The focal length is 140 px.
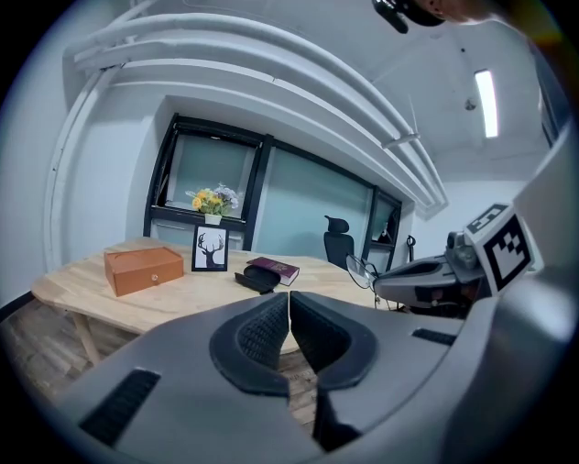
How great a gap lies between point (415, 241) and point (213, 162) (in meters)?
3.03

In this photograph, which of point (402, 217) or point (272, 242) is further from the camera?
point (402, 217)

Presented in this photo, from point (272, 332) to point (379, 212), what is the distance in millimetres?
2697

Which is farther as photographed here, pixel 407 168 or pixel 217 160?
pixel 407 168

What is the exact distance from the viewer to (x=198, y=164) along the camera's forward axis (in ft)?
3.49

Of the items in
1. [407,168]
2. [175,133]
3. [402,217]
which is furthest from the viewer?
[402,217]

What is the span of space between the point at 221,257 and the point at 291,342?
45.0 cm

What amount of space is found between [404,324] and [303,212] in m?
1.47

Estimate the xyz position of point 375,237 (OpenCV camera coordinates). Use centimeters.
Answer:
(154.6, 9.8, 226.3)

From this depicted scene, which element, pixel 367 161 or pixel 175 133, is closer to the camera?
pixel 175 133

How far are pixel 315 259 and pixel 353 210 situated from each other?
1105mm

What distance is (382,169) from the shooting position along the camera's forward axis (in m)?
1.49

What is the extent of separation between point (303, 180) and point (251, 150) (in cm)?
62.1

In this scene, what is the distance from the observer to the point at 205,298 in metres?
0.35

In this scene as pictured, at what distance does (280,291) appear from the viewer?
508 millimetres

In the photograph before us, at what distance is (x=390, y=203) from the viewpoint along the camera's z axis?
84.65 inches

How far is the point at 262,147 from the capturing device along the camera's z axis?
1.14 metres

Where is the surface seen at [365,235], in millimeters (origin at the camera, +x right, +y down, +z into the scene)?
(1144, 53, 1940)

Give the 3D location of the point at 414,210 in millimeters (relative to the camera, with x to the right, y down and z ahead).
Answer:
(2302, -382, 2012)

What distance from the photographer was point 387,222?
2.38 metres

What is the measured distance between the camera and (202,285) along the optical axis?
0.42 m

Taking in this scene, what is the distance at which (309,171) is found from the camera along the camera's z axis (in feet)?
4.75

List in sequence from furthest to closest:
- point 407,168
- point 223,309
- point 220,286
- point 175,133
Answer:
point 407,168
point 175,133
point 220,286
point 223,309
